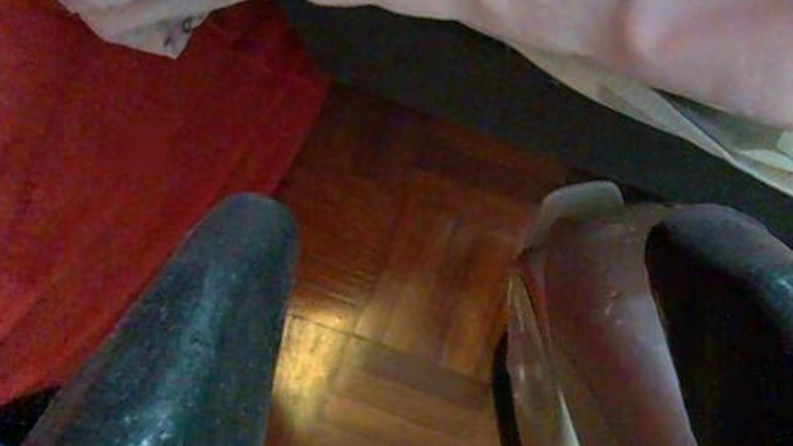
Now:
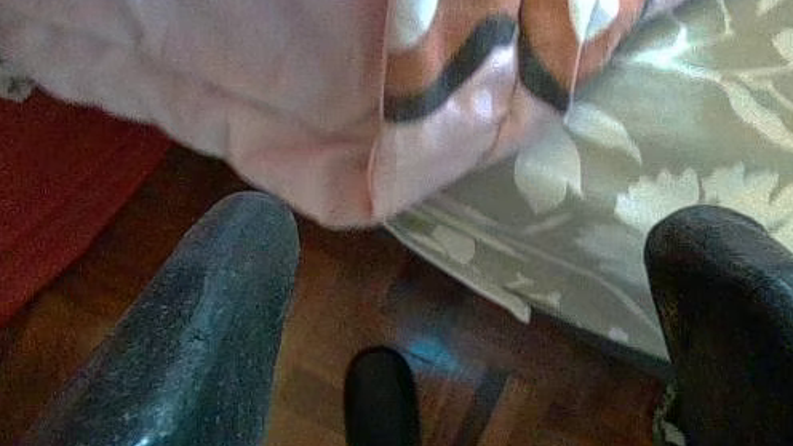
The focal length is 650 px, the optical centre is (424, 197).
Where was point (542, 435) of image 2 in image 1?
out of view
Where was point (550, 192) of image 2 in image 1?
out of view
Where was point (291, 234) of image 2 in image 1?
on the gripper
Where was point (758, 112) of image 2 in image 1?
out of view
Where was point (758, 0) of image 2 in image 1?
out of view
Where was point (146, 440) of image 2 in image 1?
on the gripper
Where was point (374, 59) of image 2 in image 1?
out of view
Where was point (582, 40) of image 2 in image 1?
out of view
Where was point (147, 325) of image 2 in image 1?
on the gripper
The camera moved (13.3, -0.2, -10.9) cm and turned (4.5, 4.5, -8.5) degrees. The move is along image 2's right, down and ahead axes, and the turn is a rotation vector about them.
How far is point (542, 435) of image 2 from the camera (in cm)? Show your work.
In image 1: out of view, so can't triangulate
Depth ≈ 66.3 cm
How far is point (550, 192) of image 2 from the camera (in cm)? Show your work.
In image 1: out of view, so can't triangulate
Depth ≈ 28.3 cm
